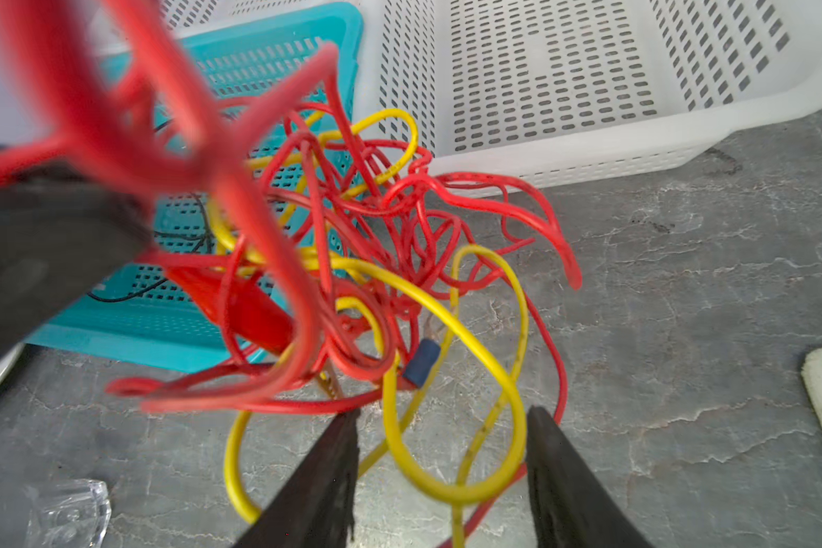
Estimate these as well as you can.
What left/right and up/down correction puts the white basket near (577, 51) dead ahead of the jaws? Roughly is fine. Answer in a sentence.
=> Translate 0.13 m to the right and 0.08 m up.
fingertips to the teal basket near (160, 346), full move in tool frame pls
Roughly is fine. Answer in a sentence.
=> The fingertips will meet the teal basket near (160, 346) after a gripper-frame move of 0.16 m to the left, 0.06 m down and 0.09 m forward.
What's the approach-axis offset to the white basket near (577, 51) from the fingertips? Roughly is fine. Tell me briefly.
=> Looks like 0.30 m.
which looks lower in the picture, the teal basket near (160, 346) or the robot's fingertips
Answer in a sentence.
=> The robot's fingertips are lower in the picture.
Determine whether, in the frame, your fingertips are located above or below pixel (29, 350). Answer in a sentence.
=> In the frame, the fingertips are below pixel (29, 350).
